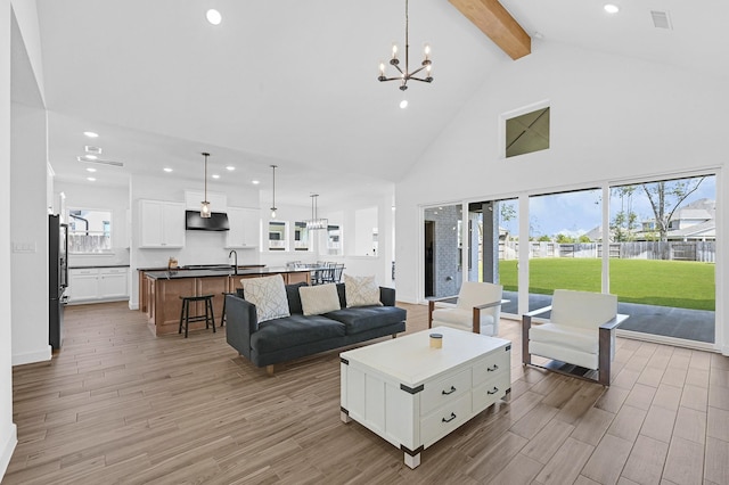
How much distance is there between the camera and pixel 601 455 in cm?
214

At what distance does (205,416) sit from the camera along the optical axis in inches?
105

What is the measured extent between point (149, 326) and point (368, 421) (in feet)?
15.7

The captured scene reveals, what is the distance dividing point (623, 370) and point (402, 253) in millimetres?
4864

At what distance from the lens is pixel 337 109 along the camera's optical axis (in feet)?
17.6

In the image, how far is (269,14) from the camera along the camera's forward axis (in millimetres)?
3785

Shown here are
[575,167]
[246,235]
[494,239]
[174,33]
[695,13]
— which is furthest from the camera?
[246,235]

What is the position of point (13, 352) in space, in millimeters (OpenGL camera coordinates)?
(-3800, -1189, -3715)

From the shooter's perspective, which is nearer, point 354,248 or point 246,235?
point 246,235

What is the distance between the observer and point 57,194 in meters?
7.60

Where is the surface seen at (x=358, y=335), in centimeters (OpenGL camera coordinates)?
(-8, -113, -418)

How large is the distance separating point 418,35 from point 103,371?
222 inches

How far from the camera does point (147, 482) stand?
6.27ft

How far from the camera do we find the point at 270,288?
3992 millimetres

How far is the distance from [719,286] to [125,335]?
796cm

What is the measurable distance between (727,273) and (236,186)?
886 centimetres

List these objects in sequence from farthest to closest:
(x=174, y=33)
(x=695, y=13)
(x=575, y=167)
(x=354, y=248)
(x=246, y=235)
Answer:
(x=354, y=248)
(x=246, y=235)
(x=575, y=167)
(x=174, y=33)
(x=695, y=13)

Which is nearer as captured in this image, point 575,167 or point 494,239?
point 575,167

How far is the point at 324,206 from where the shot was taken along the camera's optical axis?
12.0 m

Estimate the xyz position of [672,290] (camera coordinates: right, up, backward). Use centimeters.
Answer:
(424, -67, -472)

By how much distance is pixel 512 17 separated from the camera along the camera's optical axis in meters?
5.07

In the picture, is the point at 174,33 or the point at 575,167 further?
the point at 575,167

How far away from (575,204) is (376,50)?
3.87 meters
